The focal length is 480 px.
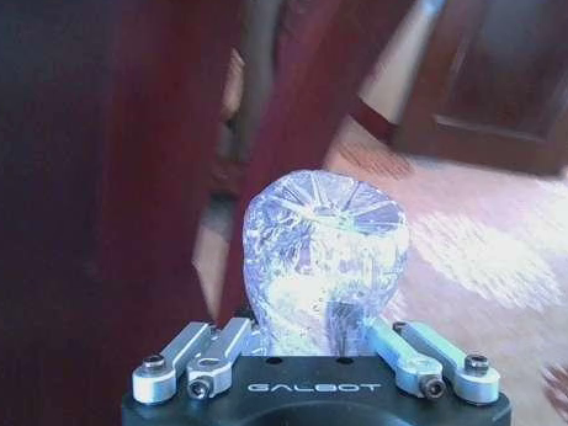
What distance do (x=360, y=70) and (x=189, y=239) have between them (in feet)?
1.88

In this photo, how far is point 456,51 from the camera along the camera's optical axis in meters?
1.81

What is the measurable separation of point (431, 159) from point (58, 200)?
161.9 centimetres

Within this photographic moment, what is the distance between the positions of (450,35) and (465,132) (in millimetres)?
410

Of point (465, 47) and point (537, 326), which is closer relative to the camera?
point (537, 326)

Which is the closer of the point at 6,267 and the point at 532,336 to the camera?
the point at 6,267

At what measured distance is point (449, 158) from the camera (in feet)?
6.69

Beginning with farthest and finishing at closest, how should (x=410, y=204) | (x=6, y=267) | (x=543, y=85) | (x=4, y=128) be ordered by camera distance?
(x=543, y=85)
(x=410, y=204)
(x=6, y=267)
(x=4, y=128)

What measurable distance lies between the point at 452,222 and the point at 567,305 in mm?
405

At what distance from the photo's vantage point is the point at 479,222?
1.62 meters

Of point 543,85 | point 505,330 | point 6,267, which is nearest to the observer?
point 6,267

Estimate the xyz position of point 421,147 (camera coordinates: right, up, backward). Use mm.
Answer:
(569, 273, -1997)

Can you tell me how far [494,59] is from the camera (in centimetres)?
184.8

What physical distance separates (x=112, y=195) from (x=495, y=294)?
98.6cm

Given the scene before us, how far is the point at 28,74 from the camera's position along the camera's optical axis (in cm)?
60.2

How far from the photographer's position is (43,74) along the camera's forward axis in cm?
61.9

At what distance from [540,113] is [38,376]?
2.06 m

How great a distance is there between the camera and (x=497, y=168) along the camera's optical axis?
2106 mm

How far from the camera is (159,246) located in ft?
2.81

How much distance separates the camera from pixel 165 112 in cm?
73.4

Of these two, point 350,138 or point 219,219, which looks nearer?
point 219,219

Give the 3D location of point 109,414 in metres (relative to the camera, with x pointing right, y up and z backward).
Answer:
(-0.234, -0.270, -0.643)

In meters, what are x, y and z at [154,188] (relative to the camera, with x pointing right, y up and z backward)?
(-0.214, 0.040, -0.796)
